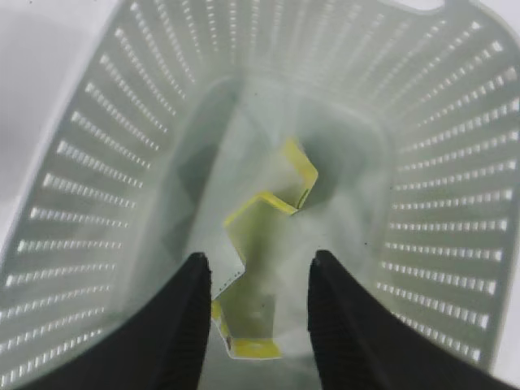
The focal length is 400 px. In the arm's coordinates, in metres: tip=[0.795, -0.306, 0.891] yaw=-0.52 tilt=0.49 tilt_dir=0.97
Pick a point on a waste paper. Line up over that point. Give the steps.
Waste paper: pixel (263, 241)
Spot straight below the gripper: (246, 237)
Offset right in the image ≈ 0.010 m
Offset up in the image ≈ -0.003 m
Image right, in the arm's axes = (cos(yaw), sin(yaw)) = (cos(-0.52), sin(-0.52)) = (0.868, -0.497)
Image up, in the arm's axes = (-sin(yaw), cos(yaw)) = (0.497, 0.868)
Move = offset right · image right + offset up · image up = 0.010 · (0.868, -0.497) + (-0.003) · (0.497, 0.868) = (0.007, -0.008) m
Goal = tip + move = (0.795, -0.306) + (0.007, -0.008) = (0.802, -0.314) m
Length of the move = √(0.007² + (-0.008)²) = 0.011 m
Lined up before the move (within 0.02 m)? 0.011 < 0.02, so yes
